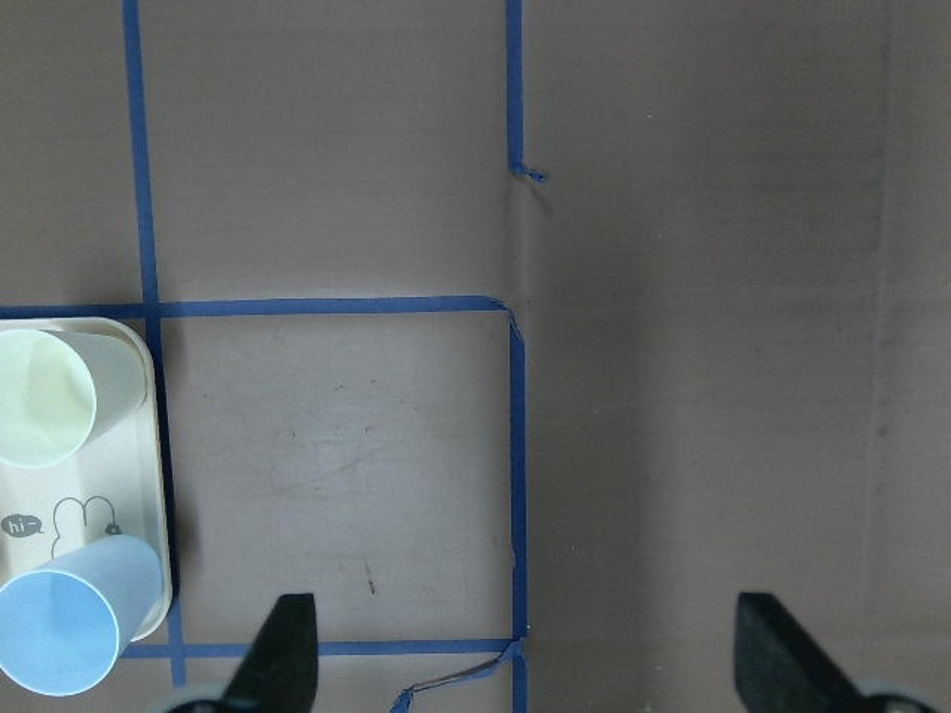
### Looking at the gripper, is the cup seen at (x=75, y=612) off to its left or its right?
left

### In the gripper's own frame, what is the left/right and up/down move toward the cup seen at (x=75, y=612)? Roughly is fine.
left 0.28 metres; down 0.14 metres

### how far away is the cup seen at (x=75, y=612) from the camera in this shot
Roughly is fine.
0.45 metres

